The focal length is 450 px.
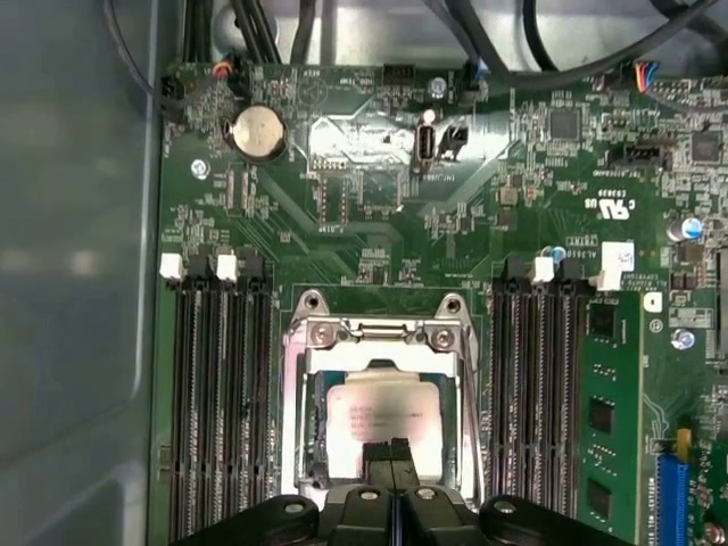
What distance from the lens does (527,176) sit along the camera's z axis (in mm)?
181

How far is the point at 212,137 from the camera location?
7.13 inches

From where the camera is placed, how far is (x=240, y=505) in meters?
0.175

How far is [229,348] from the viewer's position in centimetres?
17.6

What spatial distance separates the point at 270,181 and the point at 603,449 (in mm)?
160

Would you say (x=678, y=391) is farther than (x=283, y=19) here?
No

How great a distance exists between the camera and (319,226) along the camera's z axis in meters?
0.180

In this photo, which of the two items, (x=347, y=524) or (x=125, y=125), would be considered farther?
(x=125, y=125)

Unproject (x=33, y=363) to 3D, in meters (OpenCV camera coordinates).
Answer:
(-0.086, 0.022, 0.117)

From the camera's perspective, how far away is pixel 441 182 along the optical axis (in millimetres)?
181

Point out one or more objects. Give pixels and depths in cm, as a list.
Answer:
- green circuit board (455,239): 18.0 cm
- lowered cpu cover (385,333): 17.3 cm

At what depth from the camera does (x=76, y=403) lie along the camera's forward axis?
0.443 feet

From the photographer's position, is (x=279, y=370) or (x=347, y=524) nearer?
(x=347, y=524)

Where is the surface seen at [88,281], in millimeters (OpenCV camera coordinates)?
(-85, 1, 139)

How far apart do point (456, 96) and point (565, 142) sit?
0.158ft

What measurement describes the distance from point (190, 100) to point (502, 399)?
0.538 ft

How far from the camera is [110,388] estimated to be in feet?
0.502

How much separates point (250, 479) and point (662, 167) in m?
0.206
